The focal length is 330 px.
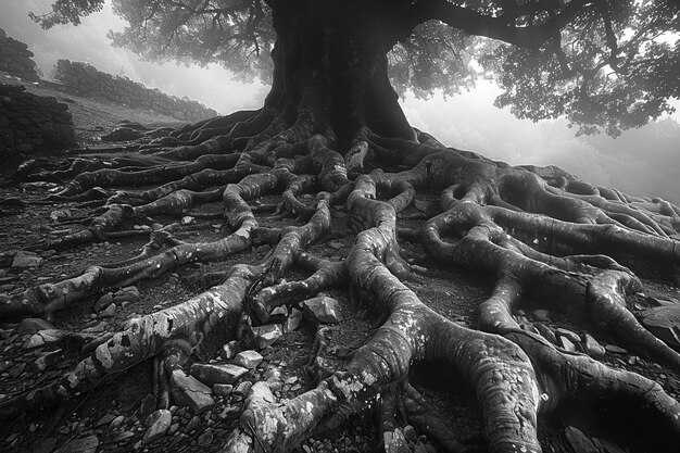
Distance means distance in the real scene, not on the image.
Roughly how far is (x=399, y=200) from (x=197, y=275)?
10.2ft

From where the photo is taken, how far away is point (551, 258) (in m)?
3.36

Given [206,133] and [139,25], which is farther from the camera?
[139,25]

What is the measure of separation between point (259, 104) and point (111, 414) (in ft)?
151

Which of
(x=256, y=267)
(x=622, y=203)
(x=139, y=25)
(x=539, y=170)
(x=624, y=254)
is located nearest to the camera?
(x=256, y=267)

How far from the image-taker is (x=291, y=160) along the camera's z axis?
20.7ft

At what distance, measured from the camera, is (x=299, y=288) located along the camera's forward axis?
9.51ft

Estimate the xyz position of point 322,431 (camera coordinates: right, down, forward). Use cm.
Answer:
(-10, 110, 177)

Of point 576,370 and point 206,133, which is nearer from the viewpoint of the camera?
point 576,370

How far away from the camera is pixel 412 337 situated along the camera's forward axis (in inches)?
87.0

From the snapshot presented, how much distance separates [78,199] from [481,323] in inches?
220

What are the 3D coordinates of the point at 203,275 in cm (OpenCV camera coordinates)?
(-127, 46, 309)

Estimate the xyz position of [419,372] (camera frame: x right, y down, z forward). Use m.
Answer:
(0.54, 0.99, 2.24)

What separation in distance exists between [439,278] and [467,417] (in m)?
1.78

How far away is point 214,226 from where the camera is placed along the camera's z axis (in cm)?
446

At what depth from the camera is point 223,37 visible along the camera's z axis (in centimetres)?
1522

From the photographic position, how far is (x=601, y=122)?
9914 millimetres

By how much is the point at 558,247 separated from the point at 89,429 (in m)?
4.72

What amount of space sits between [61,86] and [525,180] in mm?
19799

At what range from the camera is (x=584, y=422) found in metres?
2.01

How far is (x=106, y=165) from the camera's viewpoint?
5961 millimetres

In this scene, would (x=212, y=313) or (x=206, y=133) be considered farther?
(x=206, y=133)

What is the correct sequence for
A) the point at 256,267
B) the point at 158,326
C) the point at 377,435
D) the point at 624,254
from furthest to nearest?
the point at 624,254 > the point at 256,267 > the point at 158,326 > the point at 377,435
